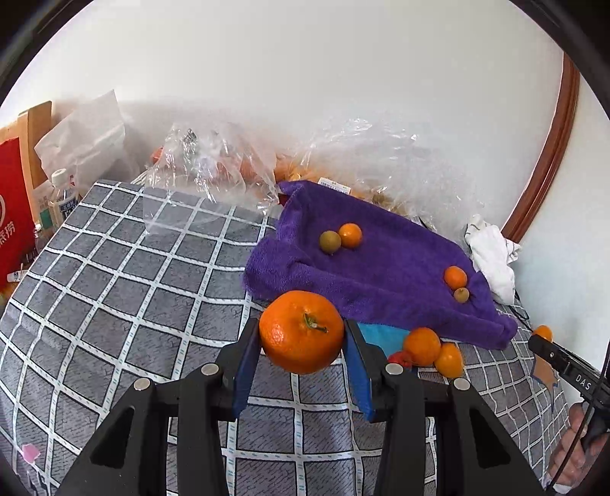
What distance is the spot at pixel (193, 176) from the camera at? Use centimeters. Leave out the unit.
26.6

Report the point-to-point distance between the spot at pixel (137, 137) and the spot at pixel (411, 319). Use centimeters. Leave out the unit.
62.9

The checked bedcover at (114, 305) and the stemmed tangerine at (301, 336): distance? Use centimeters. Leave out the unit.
15.7

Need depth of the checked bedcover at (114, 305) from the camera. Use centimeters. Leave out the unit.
14.3

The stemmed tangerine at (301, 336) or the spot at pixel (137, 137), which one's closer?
stemmed tangerine at (301, 336)

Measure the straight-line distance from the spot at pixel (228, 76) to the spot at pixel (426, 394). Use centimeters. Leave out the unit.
52.5

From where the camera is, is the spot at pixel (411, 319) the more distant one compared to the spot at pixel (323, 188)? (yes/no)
no

